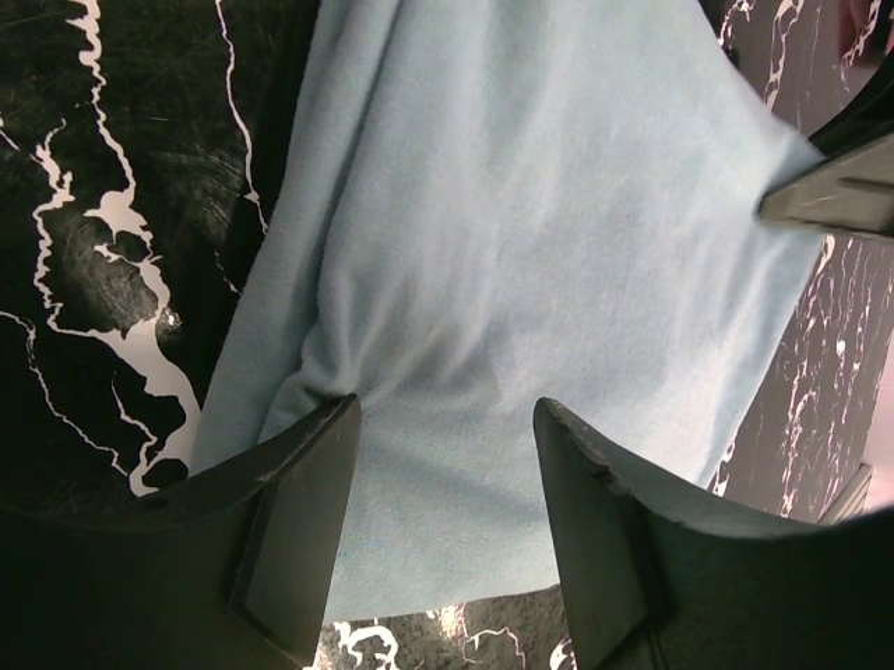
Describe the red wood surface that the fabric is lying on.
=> The surface under the fabric is not red wood; it is black with white marble-like veins.
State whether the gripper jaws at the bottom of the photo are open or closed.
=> open
Is the point near (532, 279) still farther away than 3.2 centimetres along the line the tool tip is pointing? Yes or no?
=> Yes
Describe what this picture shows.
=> A light blue piece of fabric lies on a black surface with white marble-like veins, with dark gripper jaws in the foreground and part of another gripper-like tool at the right.
how much do we shift the wrist sideways to center the fingers on the point near (532, 279)
In centimeters, please. A rough figure will do. Don't use digits.
=> Three centimetres to the right
